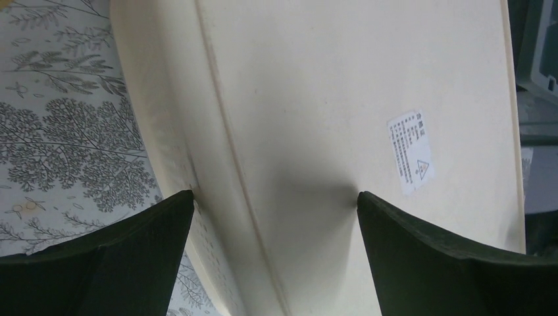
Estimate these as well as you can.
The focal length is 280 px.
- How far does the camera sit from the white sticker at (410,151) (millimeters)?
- It's roughly 165 millimeters from the lens.
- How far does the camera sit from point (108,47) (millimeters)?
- It's roughly 255 millimeters from the lens.
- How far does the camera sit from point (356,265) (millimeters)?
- It's roughly 149 millimeters from the lens.
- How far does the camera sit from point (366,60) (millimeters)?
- It's roughly 144 millimeters from the lens.
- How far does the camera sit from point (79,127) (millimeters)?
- It's roughly 250 millimeters from the lens.
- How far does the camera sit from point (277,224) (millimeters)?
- It's roughly 124 millimeters from the lens.
